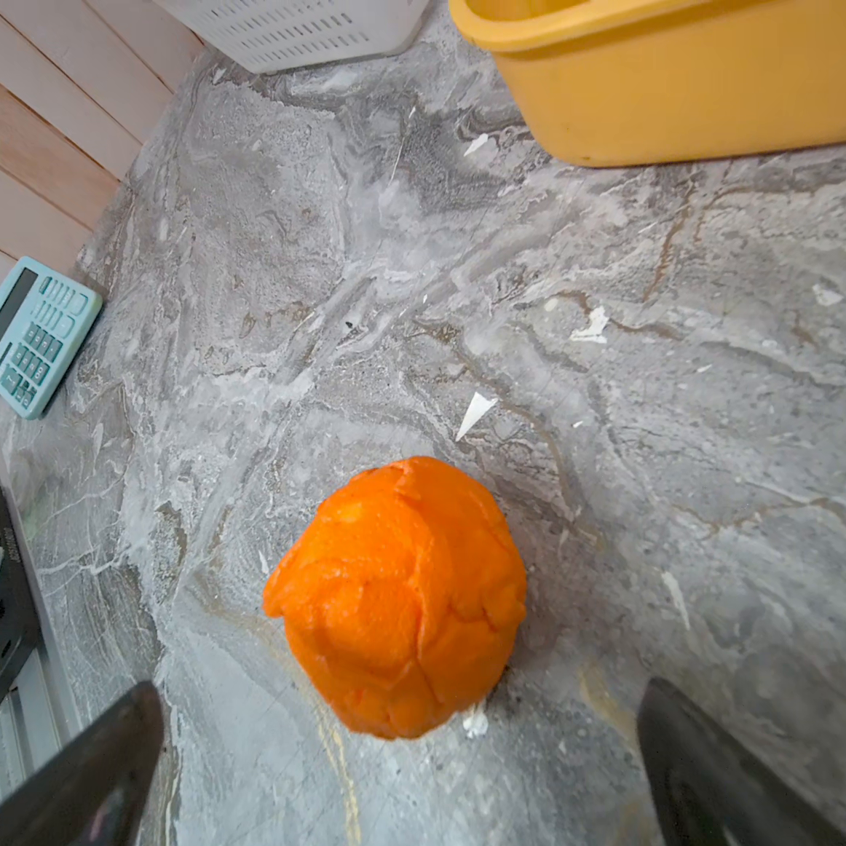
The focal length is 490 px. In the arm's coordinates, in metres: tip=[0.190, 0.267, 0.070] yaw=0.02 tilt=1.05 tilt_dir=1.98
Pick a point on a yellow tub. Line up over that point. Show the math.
Yellow tub: at (639, 80)
Spot straight below the gripper: (442, 708)
Error right in the image: about 0.068 m
Error up in the image: about 0.148 m
Image right, in the arm's axes = (cos(yaw), sin(yaw)) = (cos(0.02), sin(0.02)) = (1.000, 0.020)
Image up, in the arm's axes = (-sin(yaw), cos(yaw)) = (-0.020, 1.000)
Move = error right * image right + error up * image up = 0.068 * (1.000, 0.020) + 0.148 * (-0.020, 1.000) = (0.065, 0.149) m
Goal = tip + move = (0.190, 0.267) + (0.065, 0.149) = (0.255, 0.416) m
Length of the move = sqrt(0.065^2 + 0.149^2) = 0.163 m
Lined up already (within 0.02 m)? 0.163 >= 0.02, so no
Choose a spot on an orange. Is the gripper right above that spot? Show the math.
Orange: at (397, 587)
Spot straight below the gripper: (442, 708)
Error right in the image: about -0.003 m
Error up in the image: about 0.022 m
Image right, in the arm's axes = (cos(yaw), sin(yaw)) = (cos(0.02), sin(0.02)) = (1.000, 0.020)
Image up, in the arm's axes = (-sin(yaw), cos(yaw)) = (-0.020, 1.000)
Move = error right * image right + error up * image up = -0.003 * (1.000, 0.020) + 0.022 * (-0.020, 1.000) = (-0.003, 0.022) m
Goal = tip + move = (0.190, 0.267) + (-0.003, 0.022) = (0.187, 0.289) m
Length of the move = sqrt((-0.003)^2 + 0.022^2) = 0.022 m
Lined up (within 0.02 m)? 0.022 >= 0.02, so no
